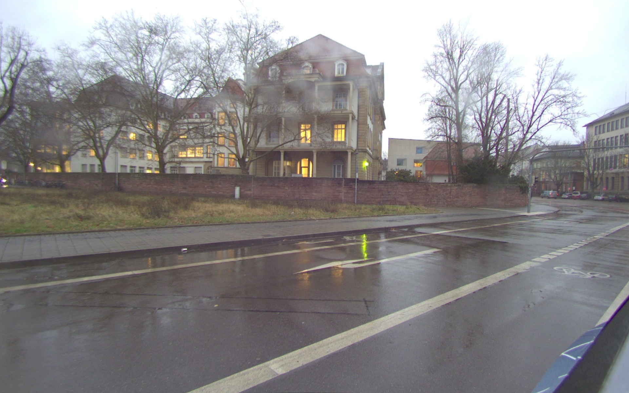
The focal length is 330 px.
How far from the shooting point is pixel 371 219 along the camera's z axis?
16.0 m

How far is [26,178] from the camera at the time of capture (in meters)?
54.7

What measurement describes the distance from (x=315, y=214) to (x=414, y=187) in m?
17.0

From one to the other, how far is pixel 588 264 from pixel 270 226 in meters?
8.91

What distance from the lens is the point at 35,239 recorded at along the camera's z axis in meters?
8.01

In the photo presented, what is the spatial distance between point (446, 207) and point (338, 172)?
1839 centimetres

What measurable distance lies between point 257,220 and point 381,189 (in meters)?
19.6

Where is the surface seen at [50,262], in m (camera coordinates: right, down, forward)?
(-5.33, 1.28, 6.53)

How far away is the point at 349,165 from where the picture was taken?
40276mm

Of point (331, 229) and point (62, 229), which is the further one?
point (331, 229)

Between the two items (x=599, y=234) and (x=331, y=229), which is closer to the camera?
(x=331, y=229)

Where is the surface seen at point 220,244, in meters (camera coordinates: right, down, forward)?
(-2.57, 1.25, 8.90)

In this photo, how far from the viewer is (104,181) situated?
40.4 metres

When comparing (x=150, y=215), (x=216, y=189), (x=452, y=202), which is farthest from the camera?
(x=216, y=189)

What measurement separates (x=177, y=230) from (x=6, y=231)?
412cm

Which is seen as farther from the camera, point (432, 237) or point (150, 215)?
point (150, 215)

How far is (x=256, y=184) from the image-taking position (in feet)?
107

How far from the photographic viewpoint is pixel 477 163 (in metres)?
32.5

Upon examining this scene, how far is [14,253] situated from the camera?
6.64m

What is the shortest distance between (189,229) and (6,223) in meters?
4.86

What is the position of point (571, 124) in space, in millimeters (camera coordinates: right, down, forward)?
(23676, -6400, 30244)

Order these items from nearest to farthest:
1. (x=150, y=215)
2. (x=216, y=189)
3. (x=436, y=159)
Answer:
(x=150, y=215)
(x=216, y=189)
(x=436, y=159)

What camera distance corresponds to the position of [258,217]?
13506 millimetres
